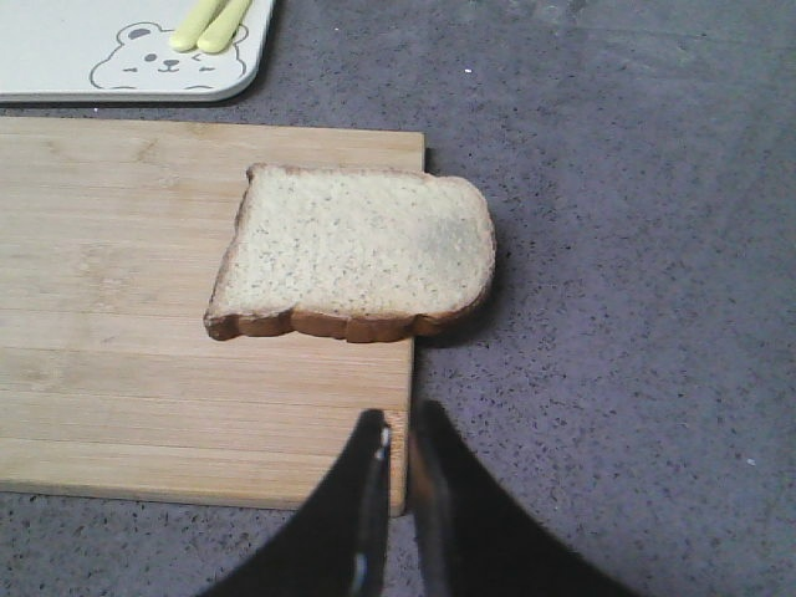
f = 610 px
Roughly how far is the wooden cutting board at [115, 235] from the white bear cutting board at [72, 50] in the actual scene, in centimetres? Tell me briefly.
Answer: ~22.5cm
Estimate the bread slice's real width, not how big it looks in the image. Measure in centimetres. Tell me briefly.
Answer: Just about 13.6cm.
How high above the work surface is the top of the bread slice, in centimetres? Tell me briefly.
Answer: Its top is 3.4cm up.
